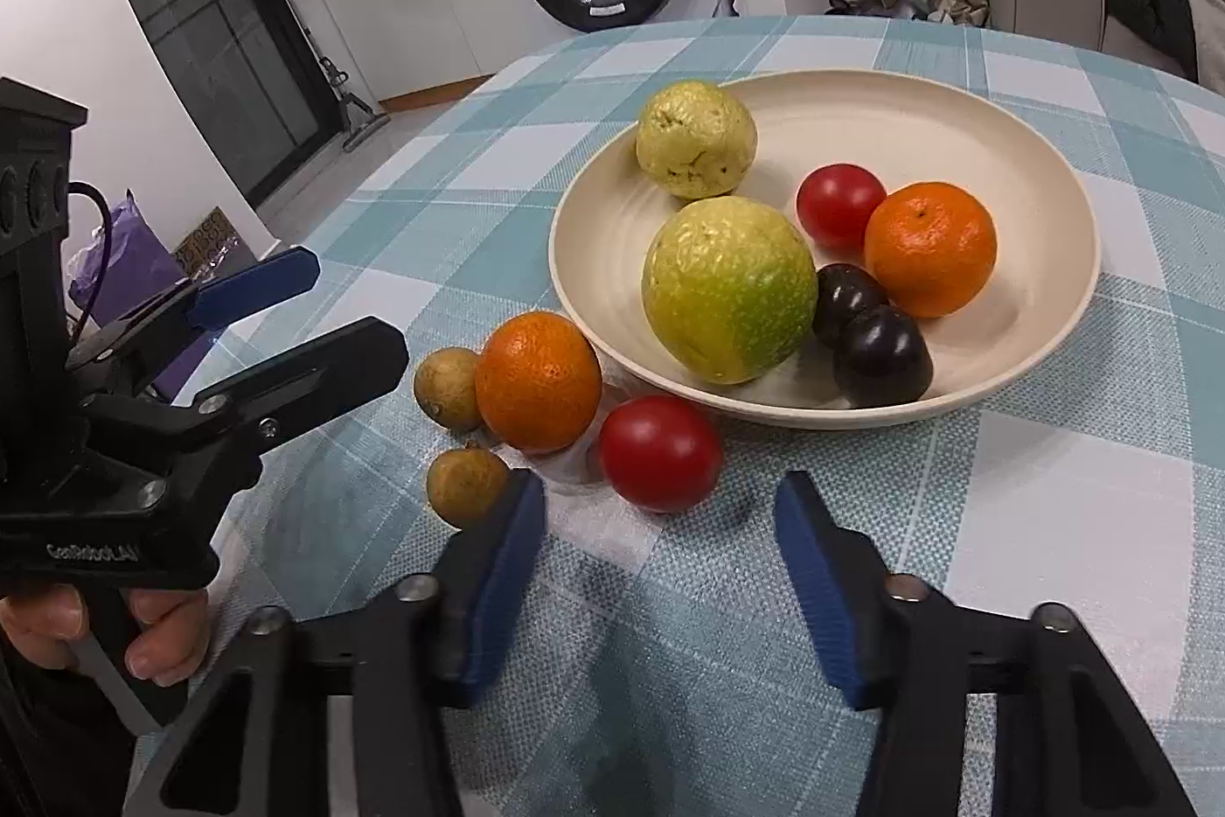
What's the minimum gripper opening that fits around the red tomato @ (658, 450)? 30 mm
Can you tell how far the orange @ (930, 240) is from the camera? 128 mm
